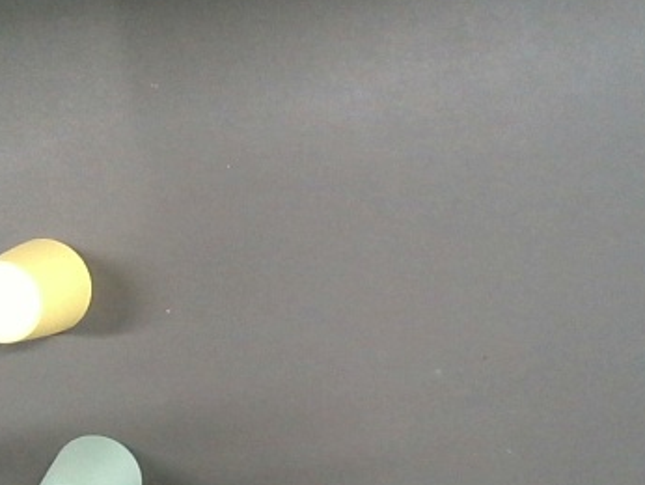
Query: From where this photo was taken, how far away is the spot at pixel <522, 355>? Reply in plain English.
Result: Roughly 57.0 centimetres from the viewpoint.
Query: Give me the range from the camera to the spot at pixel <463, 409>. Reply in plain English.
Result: Depth: 57.2 centimetres.
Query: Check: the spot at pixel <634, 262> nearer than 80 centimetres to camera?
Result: Yep
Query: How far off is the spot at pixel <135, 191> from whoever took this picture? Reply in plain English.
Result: Close to 55.1 centimetres.
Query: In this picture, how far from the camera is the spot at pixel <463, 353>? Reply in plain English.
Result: Maybe 56.8 centimetres.
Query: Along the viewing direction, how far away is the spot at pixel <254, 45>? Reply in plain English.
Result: It's roughly 54.5 centimetres from the lens.
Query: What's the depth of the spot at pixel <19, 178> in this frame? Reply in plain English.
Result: It's roughly 54.7 centimetres from the lens.
